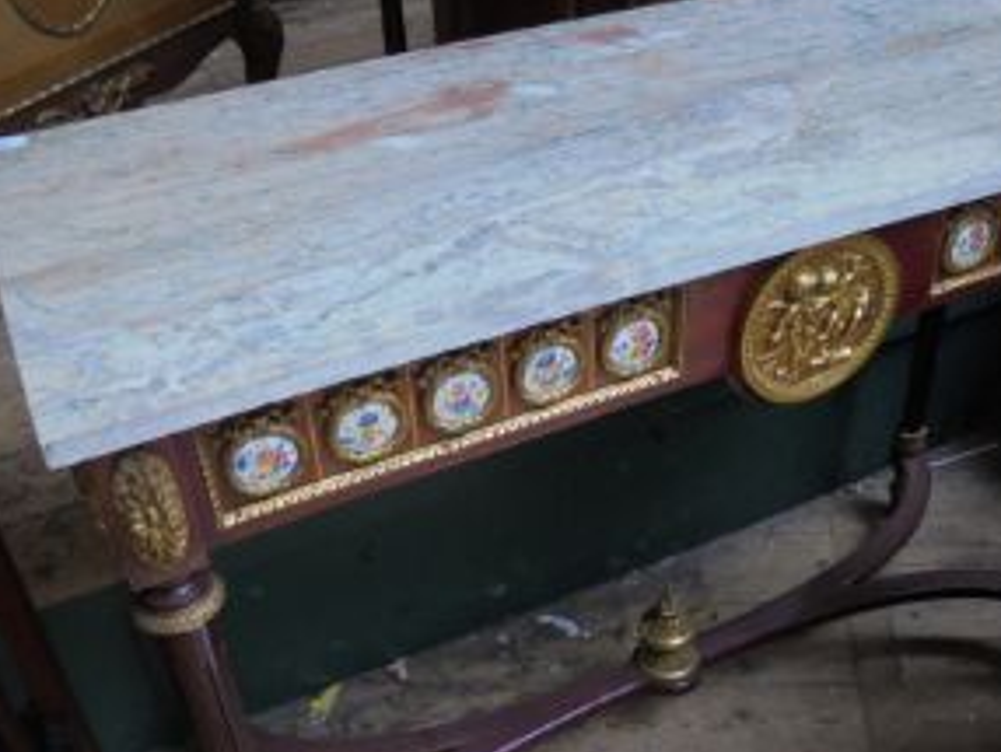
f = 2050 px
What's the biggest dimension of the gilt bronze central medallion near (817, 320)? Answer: Somewhere around 0.6 ft.
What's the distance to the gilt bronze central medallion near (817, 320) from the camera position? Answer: 6.2 ft from the camera.
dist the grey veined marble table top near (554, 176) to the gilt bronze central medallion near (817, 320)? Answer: Looks like 0.9 ft.
